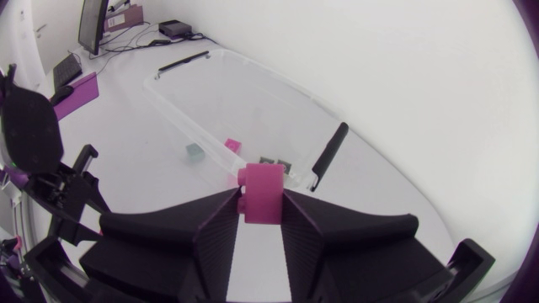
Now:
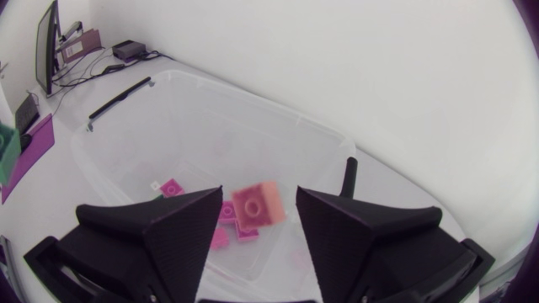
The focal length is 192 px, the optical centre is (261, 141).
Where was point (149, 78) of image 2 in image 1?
[207, 52]
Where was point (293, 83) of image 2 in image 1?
[318, 77]
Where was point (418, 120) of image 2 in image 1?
[420, 123]
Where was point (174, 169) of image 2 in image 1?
[213, 127]
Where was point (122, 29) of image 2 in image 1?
[168, 9]
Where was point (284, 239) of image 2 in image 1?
hidden
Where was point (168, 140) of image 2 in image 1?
[211, 102]
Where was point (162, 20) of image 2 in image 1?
[210, 7]
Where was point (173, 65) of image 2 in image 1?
[216, 48]
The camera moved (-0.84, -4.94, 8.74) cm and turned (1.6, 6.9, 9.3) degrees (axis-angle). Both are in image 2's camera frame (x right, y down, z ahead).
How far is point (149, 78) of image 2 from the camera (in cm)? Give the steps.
Match in image 1: (207, 52)
Lens distortion: too large to triangulate
Depth by eye ≈ 22.4 cm
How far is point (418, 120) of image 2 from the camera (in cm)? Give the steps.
Match in image 1: (420, 123)
Lens distortion: too large to triangulate
Depth by eye ≈ 32.8 cm
